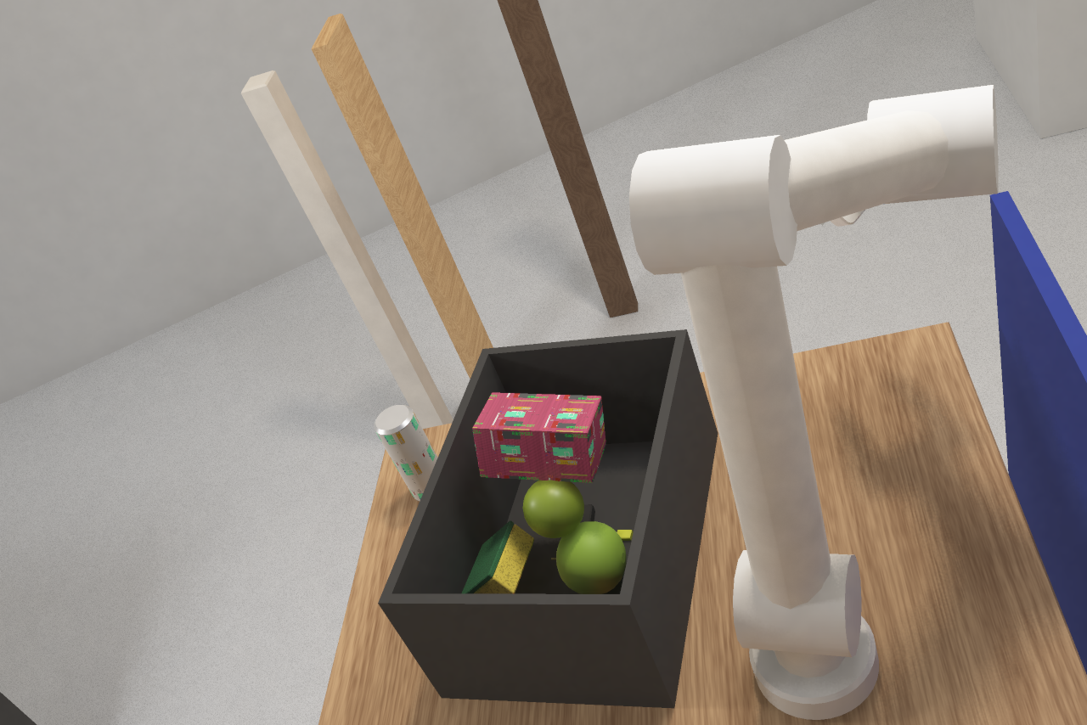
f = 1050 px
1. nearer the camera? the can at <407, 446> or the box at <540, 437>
The box.
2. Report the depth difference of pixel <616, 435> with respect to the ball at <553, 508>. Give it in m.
Approximately 0.22 m.
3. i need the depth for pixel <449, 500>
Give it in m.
Approximately 1.17 m.
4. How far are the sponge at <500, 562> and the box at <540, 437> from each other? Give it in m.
Approximately 0.15 m.
